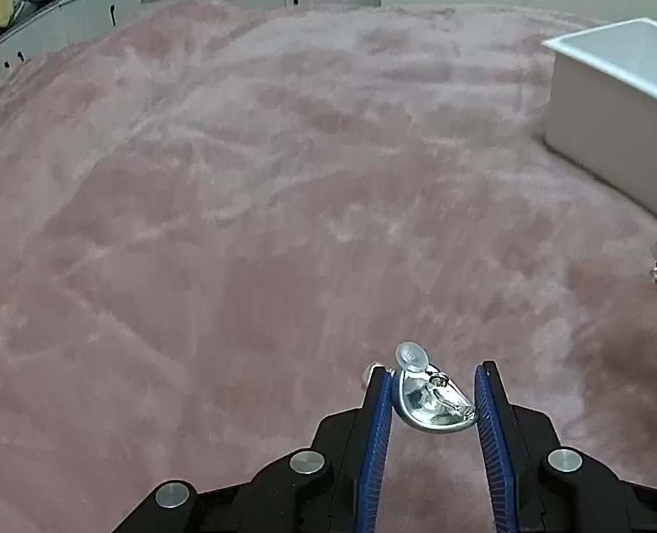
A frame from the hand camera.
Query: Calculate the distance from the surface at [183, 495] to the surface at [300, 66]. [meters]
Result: 0.452 meters
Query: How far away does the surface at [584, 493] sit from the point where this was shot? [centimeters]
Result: 5.9 centimeters
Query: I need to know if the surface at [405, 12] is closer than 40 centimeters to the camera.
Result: No
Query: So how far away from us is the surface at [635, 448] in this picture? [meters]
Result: 0.163 meters
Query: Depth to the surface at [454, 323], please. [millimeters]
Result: 228 millimeters
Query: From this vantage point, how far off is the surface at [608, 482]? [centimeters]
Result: 6.0 centimeters
